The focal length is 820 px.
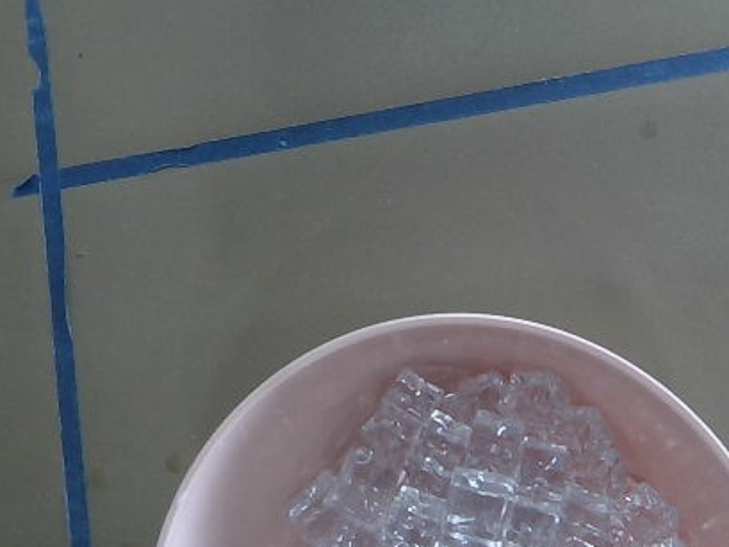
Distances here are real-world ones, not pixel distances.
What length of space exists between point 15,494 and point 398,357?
21.0 centimetres

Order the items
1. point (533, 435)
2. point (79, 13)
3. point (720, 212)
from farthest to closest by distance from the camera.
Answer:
point (79, 13) → point (720, 212) → point (533, 435)

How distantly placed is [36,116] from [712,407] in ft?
1.102

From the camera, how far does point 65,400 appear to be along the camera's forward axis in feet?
1.282

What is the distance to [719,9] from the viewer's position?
1.144 ft

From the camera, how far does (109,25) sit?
15.75 inches

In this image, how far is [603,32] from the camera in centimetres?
35.7

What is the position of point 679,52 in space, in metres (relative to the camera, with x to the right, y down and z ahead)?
(0.138, -0.097, 0.351)

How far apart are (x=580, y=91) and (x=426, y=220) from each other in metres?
0.089

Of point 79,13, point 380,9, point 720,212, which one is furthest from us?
point 79,13

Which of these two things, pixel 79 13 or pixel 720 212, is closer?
pixel 720 212

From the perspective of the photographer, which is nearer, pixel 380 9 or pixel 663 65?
pixel 663 65

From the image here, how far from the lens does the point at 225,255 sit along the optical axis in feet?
1.253

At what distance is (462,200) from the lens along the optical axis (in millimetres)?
364

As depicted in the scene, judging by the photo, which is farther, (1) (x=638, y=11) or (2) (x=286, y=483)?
(1) (x=638, y=11)

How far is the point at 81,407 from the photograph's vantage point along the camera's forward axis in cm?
38.9

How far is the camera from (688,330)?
0.343 meters

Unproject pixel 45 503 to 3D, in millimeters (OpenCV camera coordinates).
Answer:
(-144, 104, 389)

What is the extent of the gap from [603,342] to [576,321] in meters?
0.014

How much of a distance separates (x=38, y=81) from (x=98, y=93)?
3.2 centimetres

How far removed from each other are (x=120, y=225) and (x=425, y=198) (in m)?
0.143

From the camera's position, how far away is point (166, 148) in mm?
391

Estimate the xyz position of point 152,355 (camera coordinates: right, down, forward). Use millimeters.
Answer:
(-96, 37, 385)
